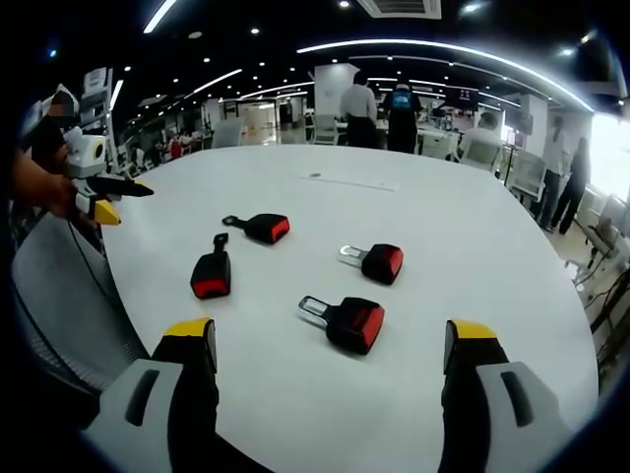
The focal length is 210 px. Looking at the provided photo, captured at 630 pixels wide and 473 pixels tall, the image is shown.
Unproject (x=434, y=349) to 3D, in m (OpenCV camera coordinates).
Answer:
(0.120, 0.125, 0.171)

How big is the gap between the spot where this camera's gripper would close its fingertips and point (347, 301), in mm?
90

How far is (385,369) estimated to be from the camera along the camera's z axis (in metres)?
0.16

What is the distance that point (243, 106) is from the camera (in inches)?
222.80

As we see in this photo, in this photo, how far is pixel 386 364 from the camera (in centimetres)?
16.6

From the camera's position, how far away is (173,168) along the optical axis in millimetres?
1198

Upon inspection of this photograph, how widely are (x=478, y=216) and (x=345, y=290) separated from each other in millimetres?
415

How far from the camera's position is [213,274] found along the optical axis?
0.24 m

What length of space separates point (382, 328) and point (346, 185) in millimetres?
456

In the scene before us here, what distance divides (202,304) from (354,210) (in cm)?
35.2

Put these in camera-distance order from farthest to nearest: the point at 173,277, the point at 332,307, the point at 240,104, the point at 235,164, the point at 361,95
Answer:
the point at 240,104
the point at 361,95
the point at 235,164
the point at 173,277
the point at 332,307

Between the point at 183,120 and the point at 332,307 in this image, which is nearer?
the point at 332,307

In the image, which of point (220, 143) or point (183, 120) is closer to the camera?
point (220, 143)

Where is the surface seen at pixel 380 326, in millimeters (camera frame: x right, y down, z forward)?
(63, 101, 199)

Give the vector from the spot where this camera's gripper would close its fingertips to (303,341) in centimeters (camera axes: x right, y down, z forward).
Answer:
(-2.3, 5.4, 7.1)

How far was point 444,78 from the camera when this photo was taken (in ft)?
12.70

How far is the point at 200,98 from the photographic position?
4.95 meters

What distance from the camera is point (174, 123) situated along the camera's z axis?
15.003 feet

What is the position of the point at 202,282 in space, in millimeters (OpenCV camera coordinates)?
(-155, 66, 233)

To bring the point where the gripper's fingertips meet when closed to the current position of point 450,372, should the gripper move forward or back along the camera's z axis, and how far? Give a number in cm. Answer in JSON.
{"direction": "back", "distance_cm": 6.1}

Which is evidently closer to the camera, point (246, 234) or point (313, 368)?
point (313, 368)

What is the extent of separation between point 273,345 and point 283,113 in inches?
269.89

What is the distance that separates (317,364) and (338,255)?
176 mm

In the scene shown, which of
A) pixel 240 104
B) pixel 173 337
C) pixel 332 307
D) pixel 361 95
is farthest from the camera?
pixel 240 104

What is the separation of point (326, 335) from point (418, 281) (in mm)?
150

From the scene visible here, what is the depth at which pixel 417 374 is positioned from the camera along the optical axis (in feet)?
0.49

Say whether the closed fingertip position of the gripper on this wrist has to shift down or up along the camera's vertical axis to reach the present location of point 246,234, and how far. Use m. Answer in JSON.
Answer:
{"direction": "up", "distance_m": 0.057}
